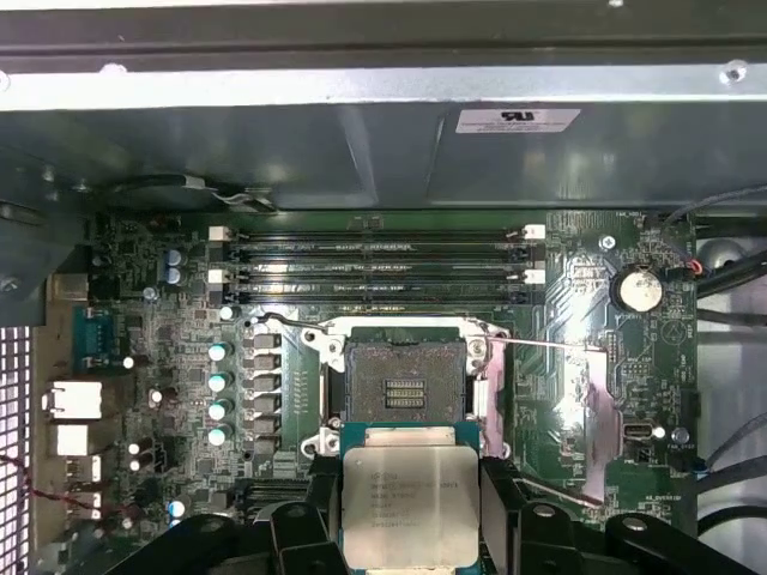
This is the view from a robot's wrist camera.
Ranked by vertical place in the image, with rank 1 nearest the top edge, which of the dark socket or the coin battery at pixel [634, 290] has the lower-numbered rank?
the coin battery

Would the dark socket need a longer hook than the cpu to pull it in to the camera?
yes

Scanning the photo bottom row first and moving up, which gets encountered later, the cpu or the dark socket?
the dark socket

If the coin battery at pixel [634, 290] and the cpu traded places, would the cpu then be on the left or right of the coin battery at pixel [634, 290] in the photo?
right

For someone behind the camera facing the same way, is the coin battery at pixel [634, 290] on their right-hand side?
yes

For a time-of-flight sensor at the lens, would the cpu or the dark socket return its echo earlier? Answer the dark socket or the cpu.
the cpu

